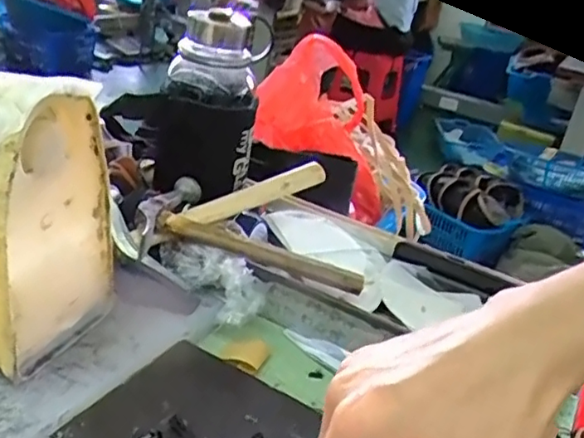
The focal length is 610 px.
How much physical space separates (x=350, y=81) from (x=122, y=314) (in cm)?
61.6

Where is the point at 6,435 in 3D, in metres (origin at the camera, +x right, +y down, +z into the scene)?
(-0.187, 0.141, 0.396)

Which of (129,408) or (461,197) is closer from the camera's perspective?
(129,408)

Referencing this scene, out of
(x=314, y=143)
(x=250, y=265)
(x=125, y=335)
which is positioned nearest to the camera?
(x=125, y=335)

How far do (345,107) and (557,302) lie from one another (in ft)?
2.822

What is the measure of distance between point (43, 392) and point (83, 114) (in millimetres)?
201

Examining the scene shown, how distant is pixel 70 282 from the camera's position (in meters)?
0.470

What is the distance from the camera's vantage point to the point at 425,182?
2127 mm

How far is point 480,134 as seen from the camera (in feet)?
8.243

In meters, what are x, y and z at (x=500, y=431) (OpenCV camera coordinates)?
(0.070, 0.071, 0.202)

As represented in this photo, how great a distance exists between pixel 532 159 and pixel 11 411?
6.102ft

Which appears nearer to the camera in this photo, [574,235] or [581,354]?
[581,354]

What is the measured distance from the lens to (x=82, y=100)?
41.6 cm

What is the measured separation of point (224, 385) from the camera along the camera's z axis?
479 millimetres

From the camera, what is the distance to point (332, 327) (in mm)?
568

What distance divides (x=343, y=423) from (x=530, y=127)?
244.0 centimetres

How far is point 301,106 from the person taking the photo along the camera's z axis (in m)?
1.129

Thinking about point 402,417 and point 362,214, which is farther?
point 362,214

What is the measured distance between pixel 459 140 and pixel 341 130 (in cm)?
175.4

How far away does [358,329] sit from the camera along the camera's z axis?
55.3 cm

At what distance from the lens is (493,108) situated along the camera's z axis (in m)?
2.252

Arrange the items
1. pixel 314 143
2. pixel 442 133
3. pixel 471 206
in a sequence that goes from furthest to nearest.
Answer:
pixel 442 133
pixel 471 206
pixel 314 143

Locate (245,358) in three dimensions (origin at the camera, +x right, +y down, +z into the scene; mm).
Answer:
(-41, 123, 535)
